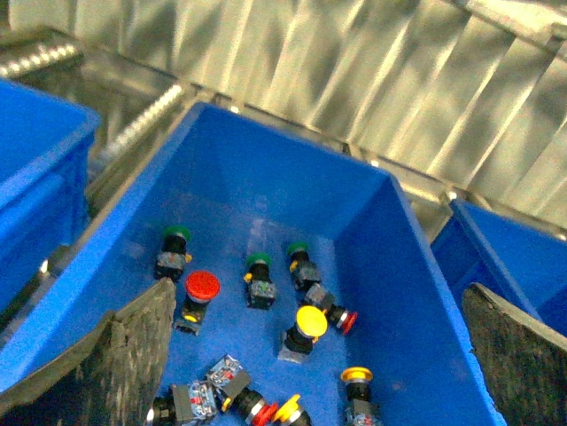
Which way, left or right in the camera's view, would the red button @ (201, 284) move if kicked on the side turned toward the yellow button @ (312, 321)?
Left
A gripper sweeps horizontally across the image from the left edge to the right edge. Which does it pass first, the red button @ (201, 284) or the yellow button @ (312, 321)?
The red button
